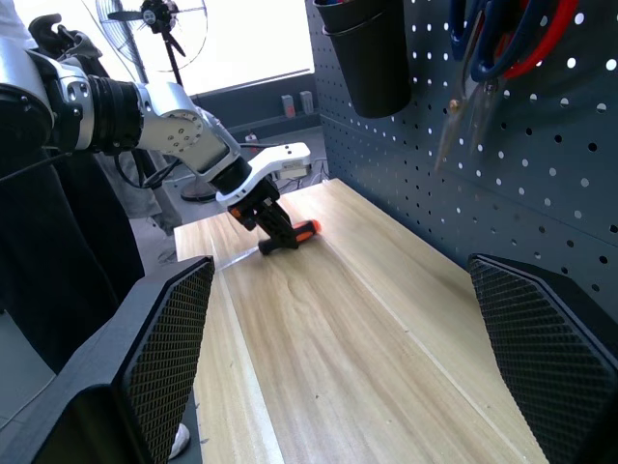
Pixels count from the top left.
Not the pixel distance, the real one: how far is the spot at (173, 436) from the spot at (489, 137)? 31.8 centimeters
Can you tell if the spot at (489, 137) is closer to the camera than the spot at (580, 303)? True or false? false
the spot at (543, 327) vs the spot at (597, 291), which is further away the spot at (597, 291)
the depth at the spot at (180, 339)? 7.8 centimeters
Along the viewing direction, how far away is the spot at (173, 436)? 7.3 centimeters
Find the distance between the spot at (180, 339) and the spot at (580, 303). 7.7 centimeters
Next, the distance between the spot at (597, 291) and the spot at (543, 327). 24.9 centimeters
